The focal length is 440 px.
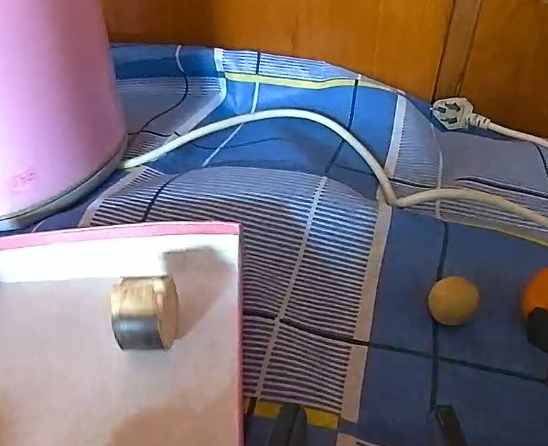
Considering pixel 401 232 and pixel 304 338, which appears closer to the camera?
pixel 304 338

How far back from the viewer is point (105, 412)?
6.54 inches

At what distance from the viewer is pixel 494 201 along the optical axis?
23.4 centimetres

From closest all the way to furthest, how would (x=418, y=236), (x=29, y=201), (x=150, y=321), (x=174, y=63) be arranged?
(x=150, y=321) < (x=418, y=236) < (x=29, y=201) < (x=174, y=63)

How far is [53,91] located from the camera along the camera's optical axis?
24.1 cm

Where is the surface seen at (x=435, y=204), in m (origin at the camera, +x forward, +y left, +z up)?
(0.259, -0.100, 0.013)

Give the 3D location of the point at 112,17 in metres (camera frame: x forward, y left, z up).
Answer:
(0.407, 0.178, 0.220)

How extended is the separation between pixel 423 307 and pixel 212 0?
33.7 cm

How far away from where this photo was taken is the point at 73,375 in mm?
180

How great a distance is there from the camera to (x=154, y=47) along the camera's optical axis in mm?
394

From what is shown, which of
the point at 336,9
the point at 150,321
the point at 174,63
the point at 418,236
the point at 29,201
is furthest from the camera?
the point at 174,63

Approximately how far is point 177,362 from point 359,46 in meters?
0.318

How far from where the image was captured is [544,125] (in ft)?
1.199

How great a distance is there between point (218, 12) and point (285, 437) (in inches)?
15.34

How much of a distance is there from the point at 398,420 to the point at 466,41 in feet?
1.104

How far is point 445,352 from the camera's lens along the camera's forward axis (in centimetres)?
19.2

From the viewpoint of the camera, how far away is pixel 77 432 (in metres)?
0.159

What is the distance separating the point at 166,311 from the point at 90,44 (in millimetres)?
190

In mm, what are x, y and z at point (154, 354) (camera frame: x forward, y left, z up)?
(188, 56, -57)

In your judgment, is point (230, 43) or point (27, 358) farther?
point (230, 43)

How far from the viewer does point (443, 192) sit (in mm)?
241

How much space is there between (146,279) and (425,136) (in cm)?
25.1
